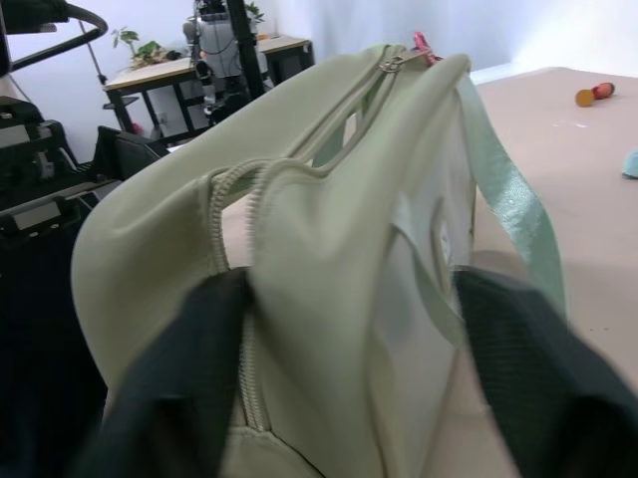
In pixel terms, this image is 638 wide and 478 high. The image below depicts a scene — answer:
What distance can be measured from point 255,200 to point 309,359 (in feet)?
0.123

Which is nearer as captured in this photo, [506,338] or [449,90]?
[506,338]

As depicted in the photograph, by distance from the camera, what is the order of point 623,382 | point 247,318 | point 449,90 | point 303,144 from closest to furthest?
point 623,382 < point 247,318 < point 303,144 < point 449,90

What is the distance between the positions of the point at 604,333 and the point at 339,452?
0.612 feet

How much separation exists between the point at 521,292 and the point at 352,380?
39mm

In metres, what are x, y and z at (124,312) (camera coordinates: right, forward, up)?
(-0.048, 0.099, -0.018)

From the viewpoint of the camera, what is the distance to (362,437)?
8.7cm

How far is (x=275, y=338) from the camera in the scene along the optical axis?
0.289 feet

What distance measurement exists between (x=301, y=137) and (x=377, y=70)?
0.078 metres

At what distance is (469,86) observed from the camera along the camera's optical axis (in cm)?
21.0

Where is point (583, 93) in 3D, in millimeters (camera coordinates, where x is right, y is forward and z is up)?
(344, 497, 188)

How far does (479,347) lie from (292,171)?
0.060 metres

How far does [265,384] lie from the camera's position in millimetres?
96

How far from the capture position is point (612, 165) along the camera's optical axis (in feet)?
1.149

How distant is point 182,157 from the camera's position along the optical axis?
0.112 metres

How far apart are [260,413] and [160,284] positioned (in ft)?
0.137

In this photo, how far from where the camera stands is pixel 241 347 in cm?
8.5

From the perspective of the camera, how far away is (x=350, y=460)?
0.298 ft

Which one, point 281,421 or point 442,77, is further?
point 442,77

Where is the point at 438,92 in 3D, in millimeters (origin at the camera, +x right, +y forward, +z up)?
(52, 166, 63)

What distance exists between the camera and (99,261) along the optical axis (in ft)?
0.312

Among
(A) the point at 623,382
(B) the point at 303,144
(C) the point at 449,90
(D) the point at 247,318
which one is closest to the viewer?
(A) the point at 623,382

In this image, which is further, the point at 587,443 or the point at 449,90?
the point at 449,90
